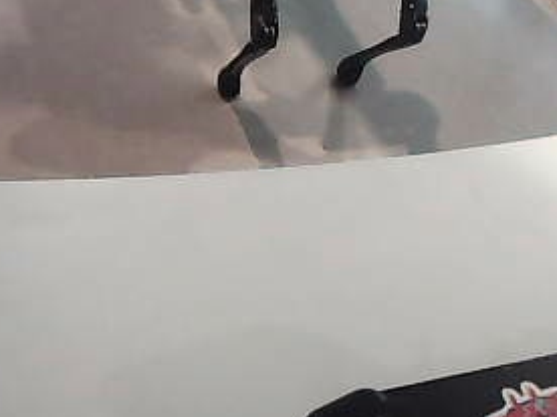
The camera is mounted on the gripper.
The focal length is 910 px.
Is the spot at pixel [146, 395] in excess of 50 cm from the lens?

No

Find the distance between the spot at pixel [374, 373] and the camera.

38.7 cm

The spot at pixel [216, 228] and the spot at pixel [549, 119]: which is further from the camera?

The spot at pixel [549, 119]

